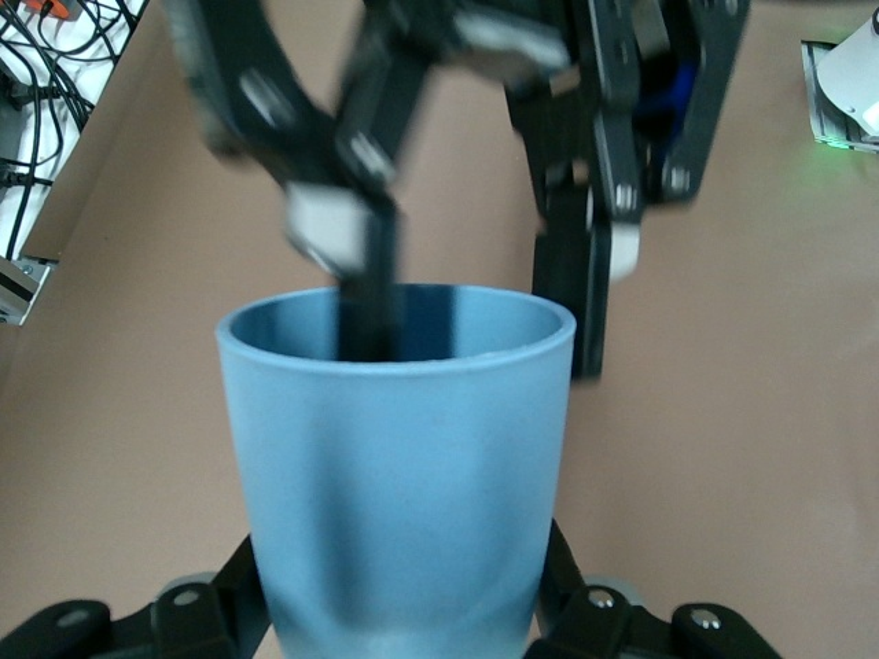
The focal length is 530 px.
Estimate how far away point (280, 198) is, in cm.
62.6
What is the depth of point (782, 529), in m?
0.532
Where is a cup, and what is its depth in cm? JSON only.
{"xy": [400, 467], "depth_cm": 8.9}
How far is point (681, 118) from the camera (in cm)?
16.2
